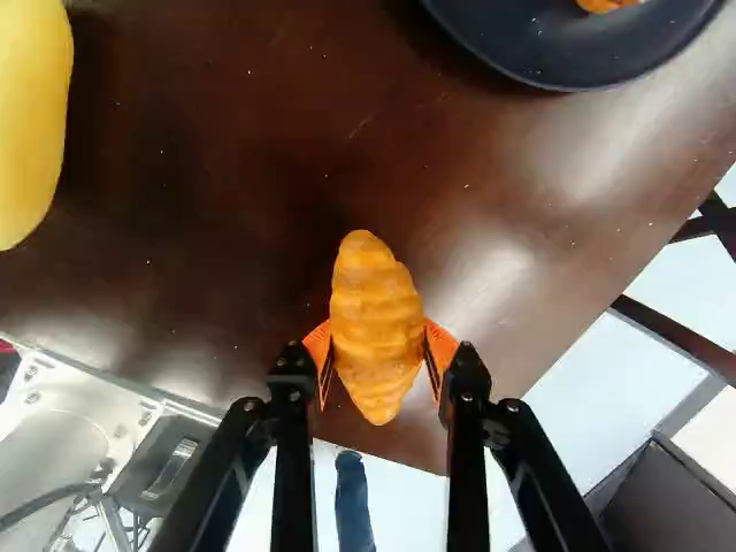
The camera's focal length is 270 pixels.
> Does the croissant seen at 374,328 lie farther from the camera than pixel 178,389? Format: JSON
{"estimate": false}
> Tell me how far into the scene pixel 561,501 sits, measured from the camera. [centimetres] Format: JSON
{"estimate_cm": 8.4}
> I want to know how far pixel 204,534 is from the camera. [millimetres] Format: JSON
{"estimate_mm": 79}
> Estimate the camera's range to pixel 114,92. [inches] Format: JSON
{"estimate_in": 5.0}
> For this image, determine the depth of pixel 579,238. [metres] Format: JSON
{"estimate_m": 0.206}
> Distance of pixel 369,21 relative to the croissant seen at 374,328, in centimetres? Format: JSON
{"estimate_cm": 15.8}
